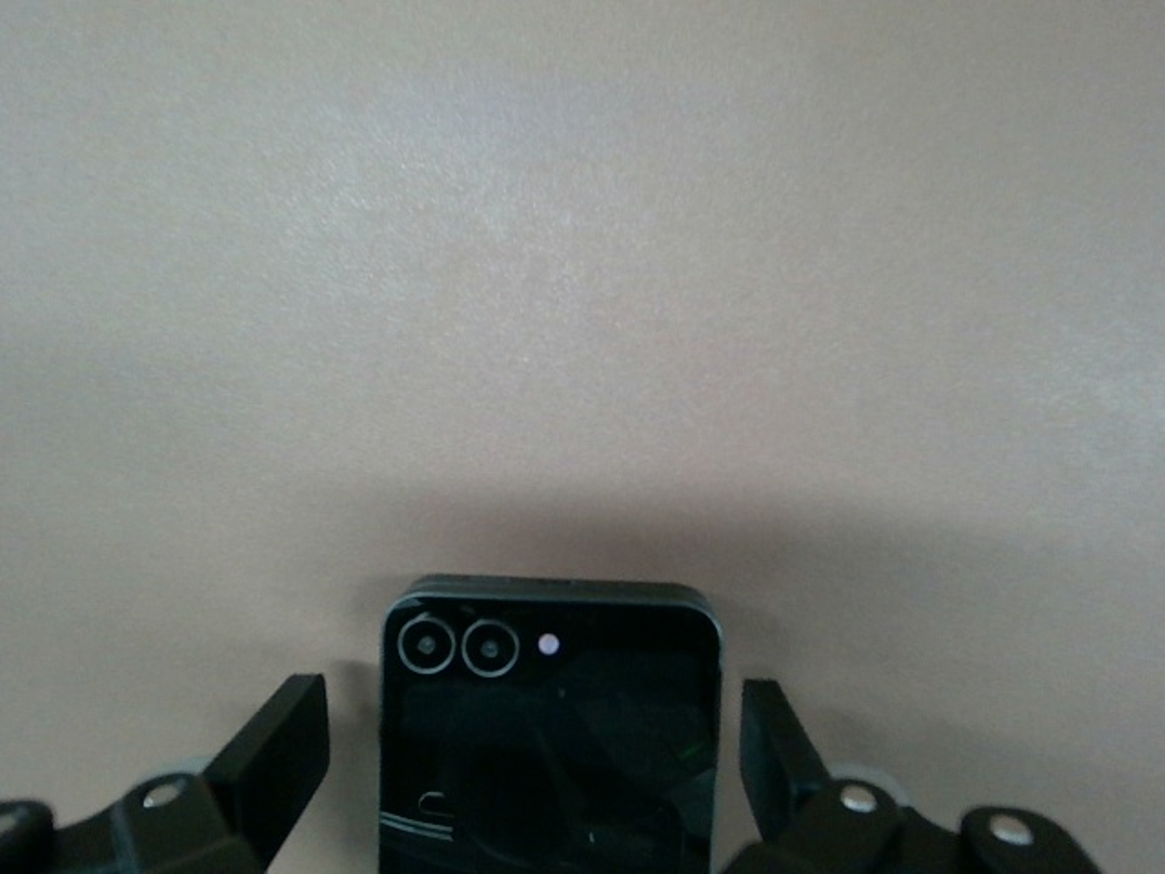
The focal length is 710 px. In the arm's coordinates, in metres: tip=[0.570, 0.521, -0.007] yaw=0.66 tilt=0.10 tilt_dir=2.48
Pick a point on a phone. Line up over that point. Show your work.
Phone: at (552, 709)
Where the gripper would land: (540, 696)
Error right in the picture ≈ 0.005 m
Error up in the picture ≈ 0.008 m
Picture right, in the arm's axes = (cos(yaw), sin(yaw)) = (cos(0.66), sin(0.66)) = (0.790, 0.613)
Picture up, in the arm's axes = (-sin(yaw), cos(yaw)) = (-0.613, 0.790)
Move = error right · picture right + error up · picture up = 0.005 · (0.790, 0.613) + 0.008 · (-0.613, 0.790) = (-0.001, 0.009) m
New position = tip + move = (0.570, 0.521) + (-0.001, 0.009) = (0.569, 0.530) m
Distance to move = √((-0.001)² + 0.009²) = 0.009 m
Already lined up (within 0.02 m)? 0.009 < 0.02, so yes
